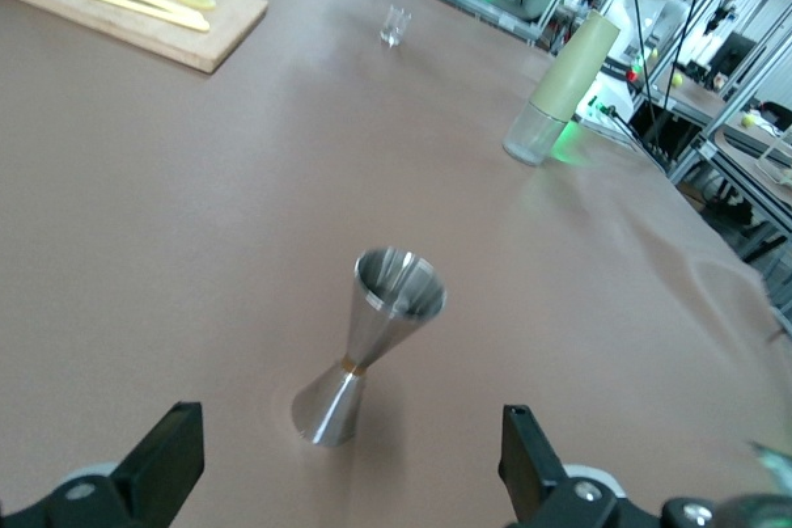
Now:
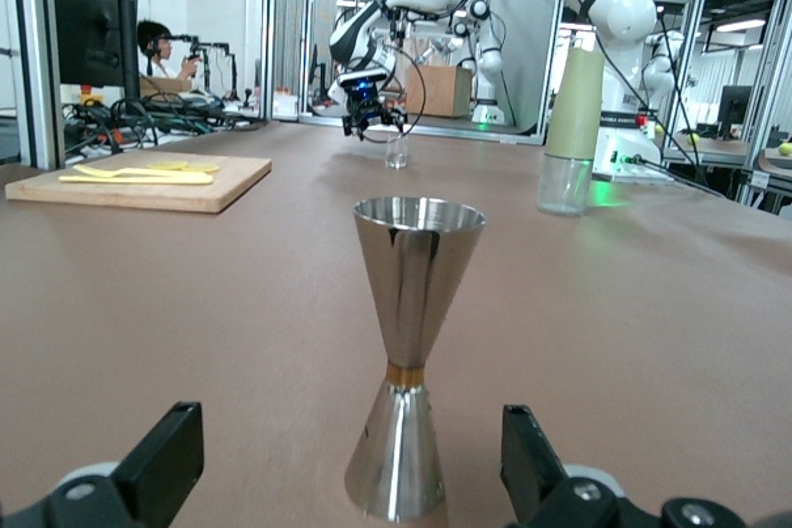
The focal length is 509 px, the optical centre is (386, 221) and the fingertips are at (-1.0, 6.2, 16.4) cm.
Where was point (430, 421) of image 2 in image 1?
[360, 393]
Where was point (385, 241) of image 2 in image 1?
[365, 307]
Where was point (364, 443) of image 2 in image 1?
[311, 392]
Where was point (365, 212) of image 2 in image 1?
[359, 268]
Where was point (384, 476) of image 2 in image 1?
[319, 418]
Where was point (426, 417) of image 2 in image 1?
[359, 392]
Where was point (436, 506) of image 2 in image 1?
[348, 439]
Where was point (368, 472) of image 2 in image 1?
[309, 410]
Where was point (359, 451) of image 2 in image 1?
[306, 395]
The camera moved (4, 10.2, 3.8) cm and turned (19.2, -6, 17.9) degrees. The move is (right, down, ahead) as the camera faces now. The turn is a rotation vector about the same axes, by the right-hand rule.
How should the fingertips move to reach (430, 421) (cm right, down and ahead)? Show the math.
Same point in image 1: (360, 393)
Lens distortion: small
With the camera's turn undone = (360, 393) rotated by (-19.2, 6, -17.9) degrees = (509, 606)
Shift in y = 606 - 421 = 185 px
Pixels from centre = 606 - 221 = 385 px
Depth = (focal length * move down - pixels from centre * move ahead) / shift = (509 * 10.2 - 385 * 3.8) / 185 = (5191.8 - 1463) / 185 = 3728.8 / 185 = 20.2 cm
Right of the camera = (x - centre x) * depth / focal length = (430 - 386) * 20.2 / 509 = 1.7 cm
Down from the camera = (y - centre y) * depth / focal length = (421 - 221) * 20.2 / 509 = 7.9 cm
From the fingertips = (right, down, depth) - fingertips = (1.7, 7.9, 20.2) - (-1.0, 6.2, 16.4) = (2.7, 1.7, 3.8) cm
If I closed now, would that point be between the fingertips? no
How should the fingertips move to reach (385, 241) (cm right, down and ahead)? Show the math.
Same point in image 1: (365, 307)
Lens distortion: small
With the camera's turn undone = (365, 307) rotated by (-19.2, 6, -17.9) degrees = (479, 492)
Shift in y = 492 - 241 = 251 px
Pixels from centre = 492 - 221 = 271 px
Depth = (focal length * move down - pixels from centre * move ahead) / shift = (509 * 10.2 - 271 * 3.8) / 251 = (5191.8 - 1029.8) / 251 = 4162 / 251 = 16.6 cm
Right of the camera = (x - centre x) * depth / focal length = (385 - 386) * 16.6 / 509 = 0.0 cm
Down from the camera = (y - centre y) * depth / focal length = (241 - 221) * 16.6 / 509 = 0.7 cm
From the fingertips = (right, down, depth) - fingertips = (0.0, 0.7, 16.6) - (-1.0, 6.2, 16.4) = (1.0, -5.5, 0.2) cm
If I closed now, would that point be between the fingertips? no
